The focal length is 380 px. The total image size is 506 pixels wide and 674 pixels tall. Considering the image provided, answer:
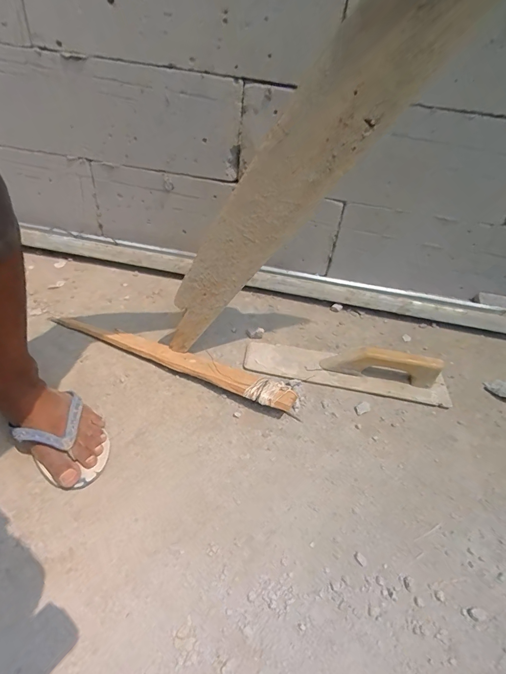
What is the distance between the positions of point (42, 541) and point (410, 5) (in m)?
0.728

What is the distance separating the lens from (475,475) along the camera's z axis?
1.967 feet

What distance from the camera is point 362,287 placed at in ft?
2.978

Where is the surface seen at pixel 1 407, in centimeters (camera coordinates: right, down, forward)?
(-34.6, 9.7, 52.4)

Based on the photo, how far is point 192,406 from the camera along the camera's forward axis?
0.642 m

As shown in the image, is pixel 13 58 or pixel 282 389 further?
pixel 13 58

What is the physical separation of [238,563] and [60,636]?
0.655 feet

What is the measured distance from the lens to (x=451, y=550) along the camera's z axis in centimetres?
50.9

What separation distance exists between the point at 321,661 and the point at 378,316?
2.160 feet

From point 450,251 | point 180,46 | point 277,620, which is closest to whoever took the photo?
point 277,620

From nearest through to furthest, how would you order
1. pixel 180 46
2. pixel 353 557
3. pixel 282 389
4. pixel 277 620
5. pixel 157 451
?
pixel 277 620 < pixel 353 557 < pixel 157 451 < pixel 282 389 < pixel 180 46

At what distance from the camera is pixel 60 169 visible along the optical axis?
934 mm

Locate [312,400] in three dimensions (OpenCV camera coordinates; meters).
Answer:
(0.107, 0.113, 0.678)

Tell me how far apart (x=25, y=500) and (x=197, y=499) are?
224mm

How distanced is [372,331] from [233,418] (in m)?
0.406

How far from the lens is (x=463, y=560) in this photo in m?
0.501

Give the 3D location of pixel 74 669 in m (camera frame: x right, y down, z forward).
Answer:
(-0.178, 0.332, 0.380)

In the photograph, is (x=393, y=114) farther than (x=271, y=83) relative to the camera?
No

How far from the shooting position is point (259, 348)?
758 mm

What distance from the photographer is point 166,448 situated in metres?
0.579

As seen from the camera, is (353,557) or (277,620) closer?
(277,620)

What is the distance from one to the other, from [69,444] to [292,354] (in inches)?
16.40

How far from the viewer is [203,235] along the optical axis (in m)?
0.978
